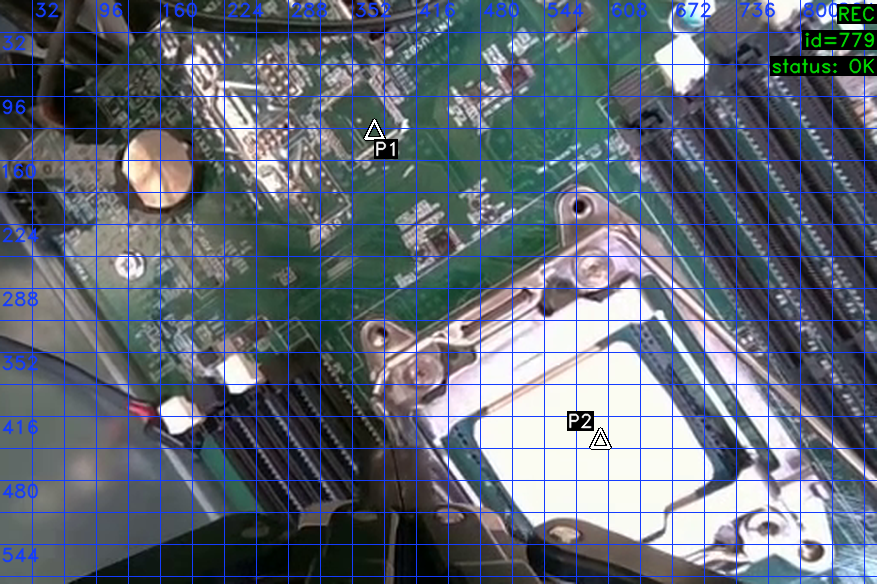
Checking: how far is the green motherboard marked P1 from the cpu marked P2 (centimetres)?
8.9 cm
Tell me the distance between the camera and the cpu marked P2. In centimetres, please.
15.4 cm
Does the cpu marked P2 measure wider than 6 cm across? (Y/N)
N
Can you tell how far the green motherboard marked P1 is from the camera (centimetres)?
16.2 cm
